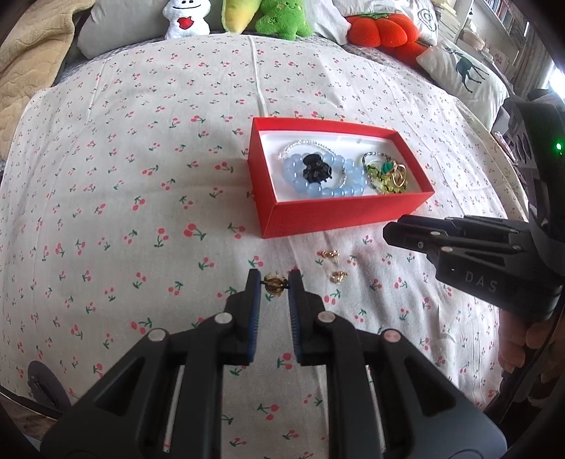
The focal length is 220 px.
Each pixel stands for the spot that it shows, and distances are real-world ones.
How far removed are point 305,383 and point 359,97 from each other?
1.387ft

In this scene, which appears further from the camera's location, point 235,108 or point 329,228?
point 235,108

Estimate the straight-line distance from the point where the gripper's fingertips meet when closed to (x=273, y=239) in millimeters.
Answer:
59

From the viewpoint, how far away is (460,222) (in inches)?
5.04

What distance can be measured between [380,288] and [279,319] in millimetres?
100

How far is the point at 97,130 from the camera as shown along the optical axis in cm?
21.4

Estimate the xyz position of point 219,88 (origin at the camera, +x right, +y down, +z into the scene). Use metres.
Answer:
(-0.082, -0.204, 0.279)

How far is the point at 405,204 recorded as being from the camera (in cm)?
18.8

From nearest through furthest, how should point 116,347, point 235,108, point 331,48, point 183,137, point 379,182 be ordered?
point 116,347, point 379,182, point 183,137, point 235,108, point 331,48

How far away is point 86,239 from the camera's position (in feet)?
0.49

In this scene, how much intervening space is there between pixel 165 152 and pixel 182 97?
0.11 metres

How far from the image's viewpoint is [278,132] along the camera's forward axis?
191 mm

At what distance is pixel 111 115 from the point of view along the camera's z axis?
225mm

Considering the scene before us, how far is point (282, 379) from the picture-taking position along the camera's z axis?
13.1cm

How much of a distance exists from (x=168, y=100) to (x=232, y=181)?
179 mm

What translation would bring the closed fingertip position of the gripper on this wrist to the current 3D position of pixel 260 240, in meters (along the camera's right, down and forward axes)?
(-0.010, -0.019, 0.052)

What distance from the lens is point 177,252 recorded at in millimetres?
161

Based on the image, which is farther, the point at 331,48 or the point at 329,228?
the point at 331,48

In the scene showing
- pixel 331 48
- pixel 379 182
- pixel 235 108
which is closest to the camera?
pixel 379 182

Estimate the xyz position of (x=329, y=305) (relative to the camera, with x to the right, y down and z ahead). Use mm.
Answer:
(47, 69, 168)

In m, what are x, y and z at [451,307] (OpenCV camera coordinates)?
(0.199, 0.095, 0.167)

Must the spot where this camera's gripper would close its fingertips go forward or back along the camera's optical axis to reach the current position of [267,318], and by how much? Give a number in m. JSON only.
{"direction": "forward", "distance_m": 0.023}

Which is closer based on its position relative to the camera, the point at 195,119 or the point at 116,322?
the point at 116,322

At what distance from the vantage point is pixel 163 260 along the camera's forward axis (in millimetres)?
157

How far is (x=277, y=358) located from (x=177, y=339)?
0.337 ft

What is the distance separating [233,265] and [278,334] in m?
0.06

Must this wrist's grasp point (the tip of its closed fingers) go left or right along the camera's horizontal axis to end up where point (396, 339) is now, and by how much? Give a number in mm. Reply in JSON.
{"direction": "right", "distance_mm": 42}
